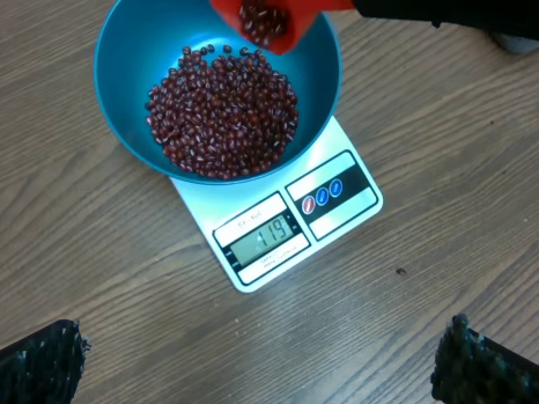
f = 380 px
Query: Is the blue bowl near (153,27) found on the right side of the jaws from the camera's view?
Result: no
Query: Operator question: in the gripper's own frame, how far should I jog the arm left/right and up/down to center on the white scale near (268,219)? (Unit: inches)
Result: 0.1 inches right and 3.0 inches down
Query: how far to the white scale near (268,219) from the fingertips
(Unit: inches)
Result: 9.0 inches
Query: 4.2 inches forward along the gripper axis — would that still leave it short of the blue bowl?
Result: yes
